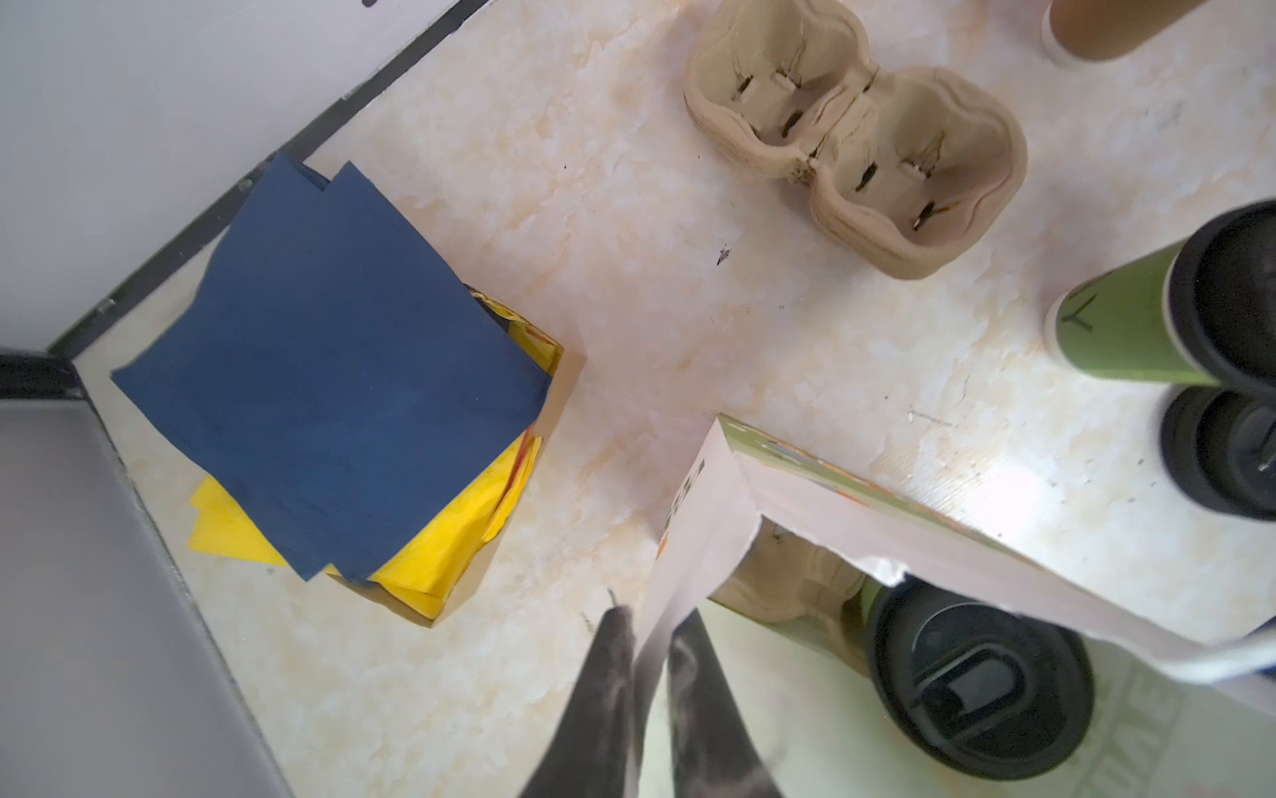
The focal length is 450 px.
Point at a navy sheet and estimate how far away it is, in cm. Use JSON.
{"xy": [334, 380], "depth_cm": 31.6}
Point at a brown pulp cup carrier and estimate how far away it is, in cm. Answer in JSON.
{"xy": [906, 151], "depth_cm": 30.9}
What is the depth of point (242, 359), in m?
0.314
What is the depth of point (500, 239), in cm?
37.4
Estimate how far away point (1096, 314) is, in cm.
27.6
